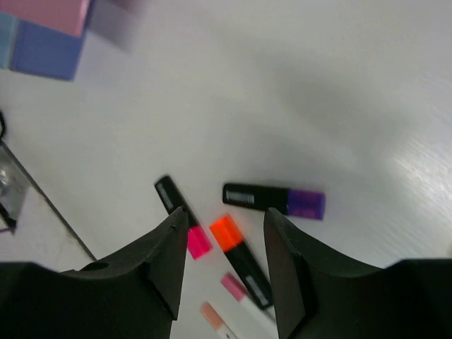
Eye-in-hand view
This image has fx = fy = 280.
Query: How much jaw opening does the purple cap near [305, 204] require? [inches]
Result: 1.3in
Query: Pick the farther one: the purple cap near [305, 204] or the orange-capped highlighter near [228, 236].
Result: The orange-capped highlighter sits farther back.
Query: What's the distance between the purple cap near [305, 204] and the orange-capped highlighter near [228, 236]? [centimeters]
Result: Approximately 9.1cm.
